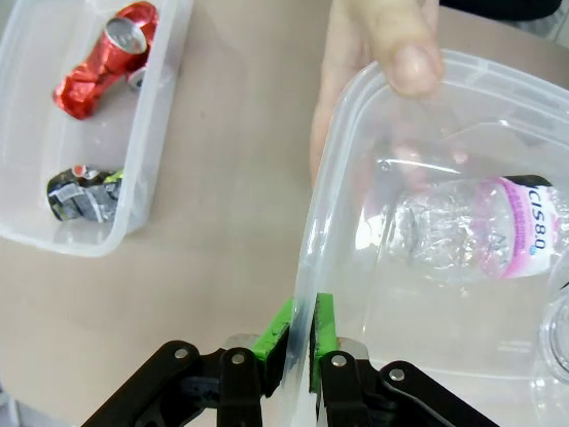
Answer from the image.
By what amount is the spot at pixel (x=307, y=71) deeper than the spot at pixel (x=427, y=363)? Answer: 6.8 cm
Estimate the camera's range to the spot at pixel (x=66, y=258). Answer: 39.8 cm
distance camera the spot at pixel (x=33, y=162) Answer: 39.7 cm
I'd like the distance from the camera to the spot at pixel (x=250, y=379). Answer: 9.6 cm
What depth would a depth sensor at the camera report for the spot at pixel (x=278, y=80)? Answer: 37.1 cm
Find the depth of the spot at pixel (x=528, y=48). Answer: 34.4 cm
